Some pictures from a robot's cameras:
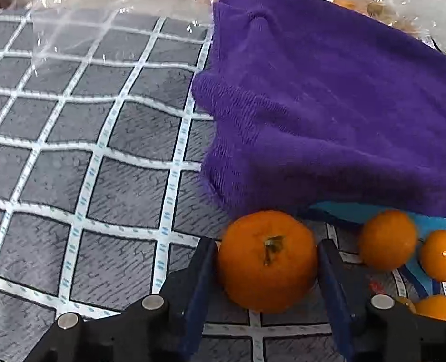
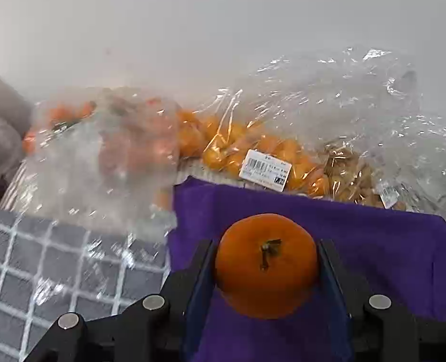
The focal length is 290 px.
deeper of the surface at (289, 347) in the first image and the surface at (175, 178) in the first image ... the surface at (175, 178) in the first image
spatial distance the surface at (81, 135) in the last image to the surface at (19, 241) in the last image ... 129 mm
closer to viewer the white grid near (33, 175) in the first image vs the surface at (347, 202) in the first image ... the white grid near (33, 175) in the first image
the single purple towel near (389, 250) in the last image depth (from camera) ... 318 mm
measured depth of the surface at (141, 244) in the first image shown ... 125 mm
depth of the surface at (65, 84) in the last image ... 395 mm
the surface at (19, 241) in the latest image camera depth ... 243 mm
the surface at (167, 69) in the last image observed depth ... 376 mm
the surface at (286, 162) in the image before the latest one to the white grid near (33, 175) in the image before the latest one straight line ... 129 mm
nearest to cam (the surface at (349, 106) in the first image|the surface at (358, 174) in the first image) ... the surface at (358, 174) in the first image
